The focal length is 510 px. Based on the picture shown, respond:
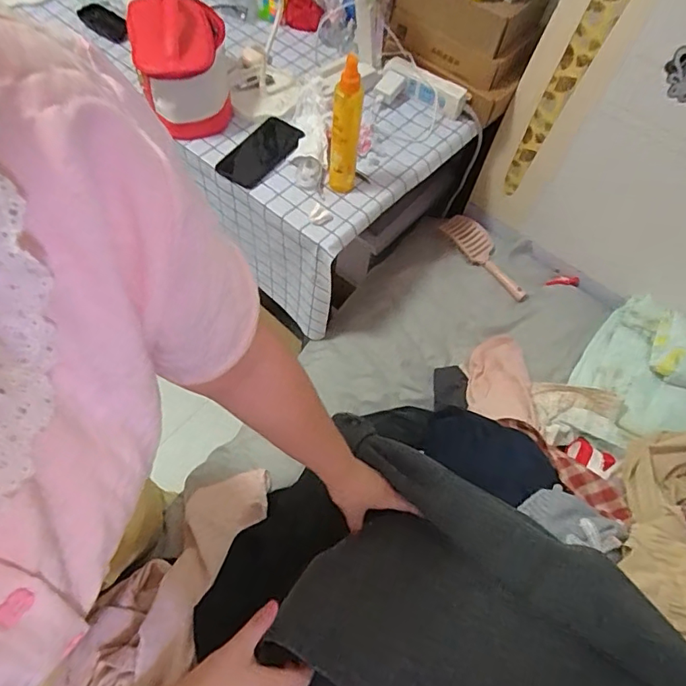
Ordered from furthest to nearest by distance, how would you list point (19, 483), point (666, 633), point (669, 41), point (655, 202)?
point (655, 202) → point (669, 41) → point (666, 633) → point (19, 483)

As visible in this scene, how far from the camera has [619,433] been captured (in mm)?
896

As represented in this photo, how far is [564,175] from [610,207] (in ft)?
0.363

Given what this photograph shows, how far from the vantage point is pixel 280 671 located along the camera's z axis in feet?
1.568

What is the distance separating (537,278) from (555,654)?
73.6cm

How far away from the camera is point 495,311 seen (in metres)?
1.021

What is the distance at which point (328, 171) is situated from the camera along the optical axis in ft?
2.733

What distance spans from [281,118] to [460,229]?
422mm

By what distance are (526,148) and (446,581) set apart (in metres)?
0.788

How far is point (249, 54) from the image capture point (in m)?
0.935

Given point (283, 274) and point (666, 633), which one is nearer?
point (666, 633)

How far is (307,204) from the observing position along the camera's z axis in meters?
0.817

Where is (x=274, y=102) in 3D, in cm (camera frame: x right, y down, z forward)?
(-12.3, -43.2, 91.3)

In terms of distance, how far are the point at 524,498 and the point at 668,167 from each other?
2.115 feet

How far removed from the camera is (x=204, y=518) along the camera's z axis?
2.589 feet

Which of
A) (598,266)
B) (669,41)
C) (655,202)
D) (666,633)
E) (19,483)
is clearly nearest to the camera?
(19,483)

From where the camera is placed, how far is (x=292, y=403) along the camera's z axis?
46.3 centimetres

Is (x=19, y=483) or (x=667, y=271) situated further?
(x=667, y=271)

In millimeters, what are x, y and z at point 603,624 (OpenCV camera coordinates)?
(253, 273, 494)

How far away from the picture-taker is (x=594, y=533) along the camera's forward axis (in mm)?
591

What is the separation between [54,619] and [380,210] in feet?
2.309

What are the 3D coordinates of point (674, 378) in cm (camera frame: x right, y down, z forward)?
(58.0, 6.2, 89.0)

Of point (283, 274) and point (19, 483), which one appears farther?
point (283, 274)
